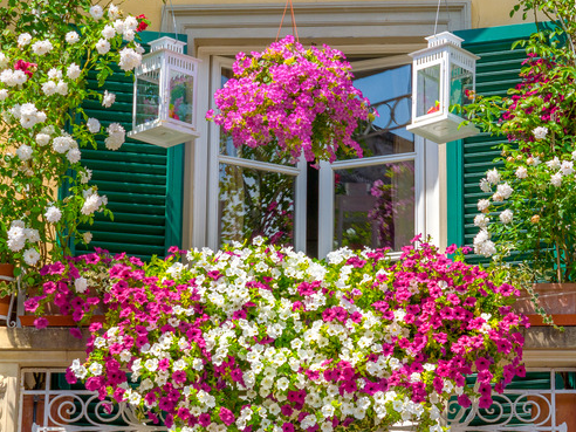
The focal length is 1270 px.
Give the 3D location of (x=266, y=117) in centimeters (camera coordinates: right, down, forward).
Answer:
(-11, -48, 621)

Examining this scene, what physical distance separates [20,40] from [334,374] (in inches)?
88.1

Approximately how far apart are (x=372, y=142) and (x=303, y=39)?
721 mm

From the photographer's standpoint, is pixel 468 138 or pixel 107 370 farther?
pixel 468 138

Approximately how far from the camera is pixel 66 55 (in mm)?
6224

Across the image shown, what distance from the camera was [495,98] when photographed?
256 inches

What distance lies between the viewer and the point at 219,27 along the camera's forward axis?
735cm

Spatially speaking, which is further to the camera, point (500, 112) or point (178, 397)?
point (500, 112)

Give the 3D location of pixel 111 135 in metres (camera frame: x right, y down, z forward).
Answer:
(-0.87, -0.40, 6.23)

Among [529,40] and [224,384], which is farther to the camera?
[529,40]

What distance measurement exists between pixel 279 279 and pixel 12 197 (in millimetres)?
1342

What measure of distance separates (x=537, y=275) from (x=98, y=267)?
6.91 ft

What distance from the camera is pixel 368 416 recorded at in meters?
5.50

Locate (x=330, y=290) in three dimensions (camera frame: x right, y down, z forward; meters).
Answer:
(0.19, 0.34, 5.73)

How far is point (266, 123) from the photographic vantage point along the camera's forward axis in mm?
6236

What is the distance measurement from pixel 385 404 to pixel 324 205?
6.93 feet

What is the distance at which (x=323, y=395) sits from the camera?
216 inches

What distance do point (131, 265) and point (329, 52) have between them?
1.49 metres

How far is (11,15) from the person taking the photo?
647 centimetres

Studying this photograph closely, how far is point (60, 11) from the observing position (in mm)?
6418

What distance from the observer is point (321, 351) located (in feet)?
18.2
